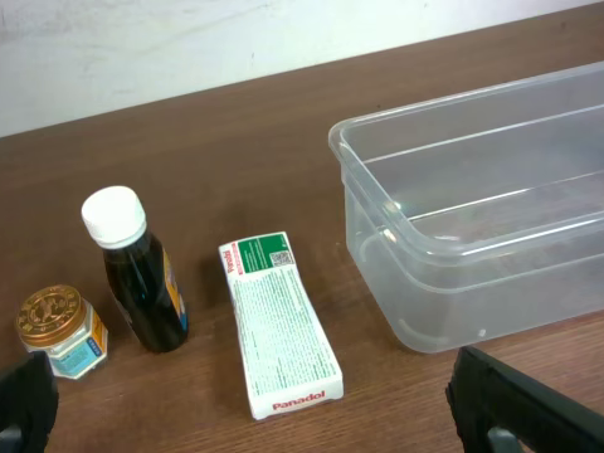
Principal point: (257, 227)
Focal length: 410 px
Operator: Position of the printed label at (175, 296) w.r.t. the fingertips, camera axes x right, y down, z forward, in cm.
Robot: (-5.0, 0.9, 16.2)
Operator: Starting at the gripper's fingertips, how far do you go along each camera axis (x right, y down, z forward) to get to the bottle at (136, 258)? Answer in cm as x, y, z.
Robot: (-6.4, -1.7, 12.6)
